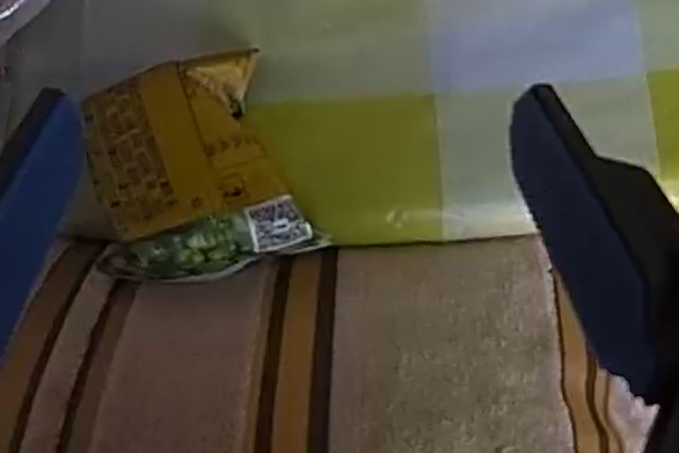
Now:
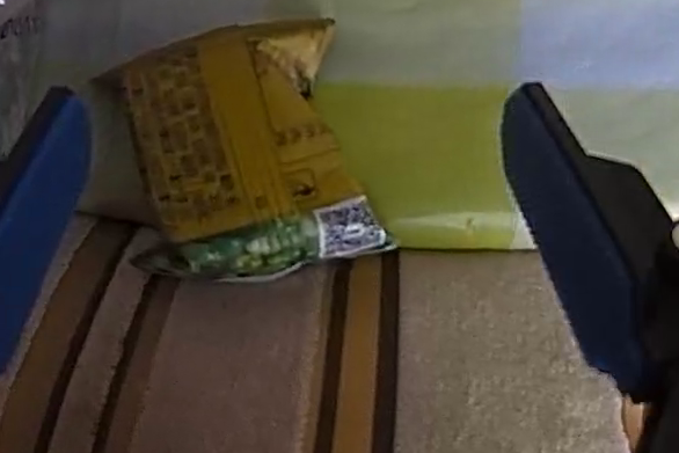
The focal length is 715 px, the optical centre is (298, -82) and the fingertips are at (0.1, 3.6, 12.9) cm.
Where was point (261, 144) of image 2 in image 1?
[194, 155]
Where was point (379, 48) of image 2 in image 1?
[302, 68]
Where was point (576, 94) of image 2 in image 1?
[489, 95]
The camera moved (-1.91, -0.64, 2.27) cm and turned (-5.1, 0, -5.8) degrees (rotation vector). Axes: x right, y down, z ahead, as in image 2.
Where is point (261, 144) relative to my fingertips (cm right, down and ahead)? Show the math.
Same point in image 1: (194, 155)
Lens distortion: small
Without the rotation = (194, 155) rotated by (5.1, 0, 5.8) degrees = (177, 75)
Parallax in x = 177 - 261 = -84 px
Pixels from centre = 177 - 298 = -121 px
Depth = (focal length · move right - pixels from centre · move ahead) / parallax = (715 · (-1.91) - (-121) · 2.27) / (-84) = (-1365.65 - (-274.67)) / (-84) = -1090.98 / (-84) = 13.0 cm
Right of the camera ≈ -0.7 cm
Down from the camera ≈ 4.3 cm
From the fingertips = (right, down, depth) - fingertips = (-0.7, 4.3, 13.0) - (0.1, 3.6, 12.9) = (-0.8, 0.7, 0.1) cm
Between the fingers? yes
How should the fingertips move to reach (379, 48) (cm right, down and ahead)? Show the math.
Same point in image 1: (302, 68)
Lens distortion: small
Without the rotation = (302, 68) rotated by (5.1, 0, 5.8) degrees = (290, 2)
Parallax in x = 290 - 379 = -89 px
Pixels from centre = 290 - 298 = -8 px
Depth = (focal length · move right - pixels from centre · move ahead) / parallax = (715 · (-1.91) - (-8) · 2.27) / (-89) = (-1365.65 - (-18.16)) / (-89) = -1347.49 / (-89) = 15.1 cm
Right of the camera = (x - centre x) · depth / focal length = (379 - 298) · 15.1 / 715 = 1.7 cm
Down from the camera = (y - centre y) · depth / focal length = (48 - (-82)) · 15.1 / 715 = 2.7 cm
From the fingertips = (right, down, depth) - fingertips = (1.7, 2.7, 15.1) - (0.1, 3.6, 12.9) = (1.6, -0.9, 2.2) cm
Between the fingers? no
